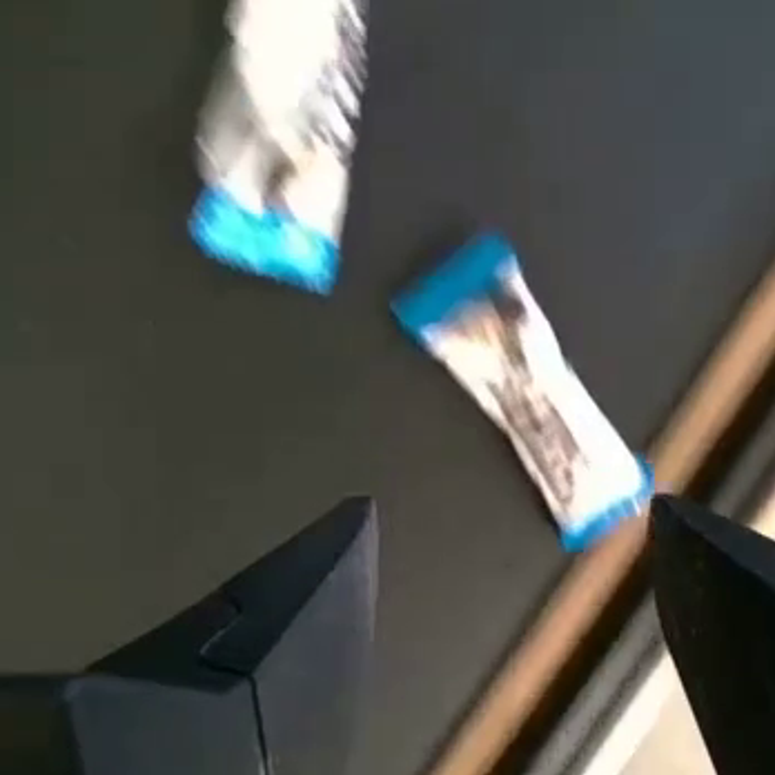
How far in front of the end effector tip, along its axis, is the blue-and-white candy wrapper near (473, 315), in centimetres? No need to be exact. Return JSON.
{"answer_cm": 9}
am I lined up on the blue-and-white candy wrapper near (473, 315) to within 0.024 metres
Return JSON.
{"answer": true}
